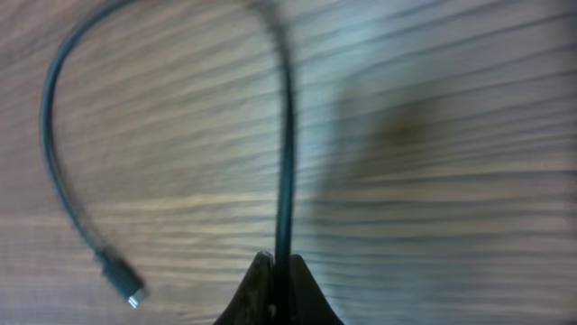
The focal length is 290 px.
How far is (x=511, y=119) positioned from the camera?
117 mm

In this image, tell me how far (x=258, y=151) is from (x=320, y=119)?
0.113 ft

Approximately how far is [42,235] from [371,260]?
211mm

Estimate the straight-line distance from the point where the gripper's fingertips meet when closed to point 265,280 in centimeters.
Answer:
2.3

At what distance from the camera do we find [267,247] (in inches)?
6.13

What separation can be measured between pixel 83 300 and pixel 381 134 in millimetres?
221

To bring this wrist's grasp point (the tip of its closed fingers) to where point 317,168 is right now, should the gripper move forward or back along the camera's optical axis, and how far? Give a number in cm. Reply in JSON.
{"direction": "forward", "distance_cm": 4.5}

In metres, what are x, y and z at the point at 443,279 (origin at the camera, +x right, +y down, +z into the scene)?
(0.074, 0.056, 0.137)

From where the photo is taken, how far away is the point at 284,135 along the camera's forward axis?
141 mm

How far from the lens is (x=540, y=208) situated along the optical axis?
0.121 m

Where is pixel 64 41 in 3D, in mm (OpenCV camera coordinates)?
(-122, -66, 159)

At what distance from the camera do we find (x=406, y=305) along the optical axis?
0.144m

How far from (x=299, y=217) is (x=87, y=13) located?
0.154 m

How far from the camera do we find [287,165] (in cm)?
14.4

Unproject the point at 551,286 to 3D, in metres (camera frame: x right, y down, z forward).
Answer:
(0.116, 0.055, 0.126)

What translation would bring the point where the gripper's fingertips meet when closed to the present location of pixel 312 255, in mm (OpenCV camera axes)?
(14, 14, 56)

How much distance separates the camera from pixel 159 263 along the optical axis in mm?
175

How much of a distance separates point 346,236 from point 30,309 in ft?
0.783

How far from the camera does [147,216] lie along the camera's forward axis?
0.558 feet

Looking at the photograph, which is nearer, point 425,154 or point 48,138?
point 425,154

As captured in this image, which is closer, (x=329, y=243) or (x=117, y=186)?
(x=329, y=243)

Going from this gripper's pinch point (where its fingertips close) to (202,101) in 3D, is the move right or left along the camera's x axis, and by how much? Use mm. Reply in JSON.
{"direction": "left", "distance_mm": 42}

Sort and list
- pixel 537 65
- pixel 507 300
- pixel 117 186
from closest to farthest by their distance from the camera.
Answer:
1. pixel 537 65
2. pixel 507 300
3. pixel 117 186

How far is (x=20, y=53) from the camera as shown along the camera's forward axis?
0.551ft

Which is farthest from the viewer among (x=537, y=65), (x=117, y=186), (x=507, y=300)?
(x=117, y=186)

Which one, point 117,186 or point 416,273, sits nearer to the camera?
point 416,273

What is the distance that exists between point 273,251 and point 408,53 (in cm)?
11.4
